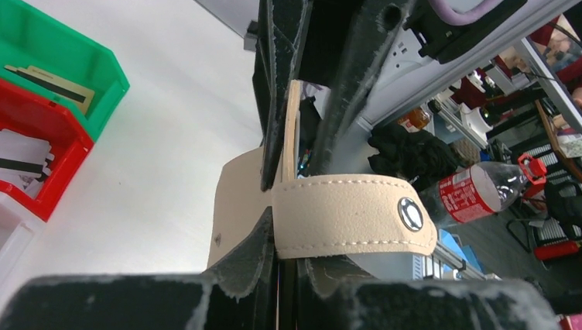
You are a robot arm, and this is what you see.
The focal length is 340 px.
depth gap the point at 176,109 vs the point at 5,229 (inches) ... 8.9
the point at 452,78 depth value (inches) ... 32.5
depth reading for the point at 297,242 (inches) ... 3.7
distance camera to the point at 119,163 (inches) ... 19.3
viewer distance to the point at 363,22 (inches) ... 5.2
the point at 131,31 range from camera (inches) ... 24.2
